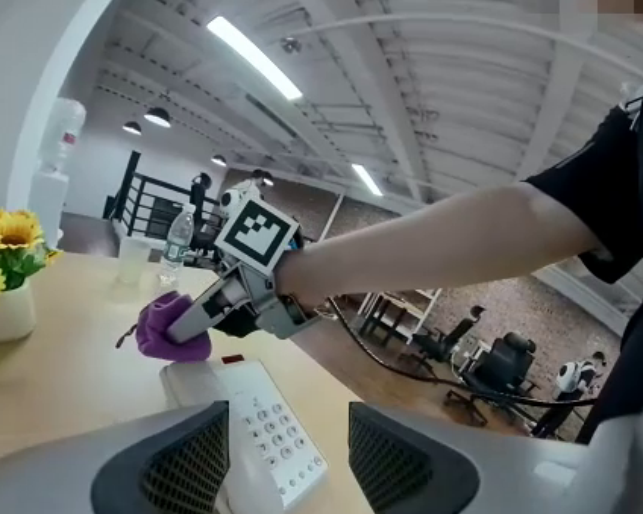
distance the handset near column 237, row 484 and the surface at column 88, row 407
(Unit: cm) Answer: 21 cm
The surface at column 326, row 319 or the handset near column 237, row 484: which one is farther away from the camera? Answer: the surface at column 326, row 319
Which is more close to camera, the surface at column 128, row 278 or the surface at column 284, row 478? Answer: the surface at column 284, row 478
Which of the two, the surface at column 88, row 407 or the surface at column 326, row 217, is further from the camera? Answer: the surface at column 326, row 217
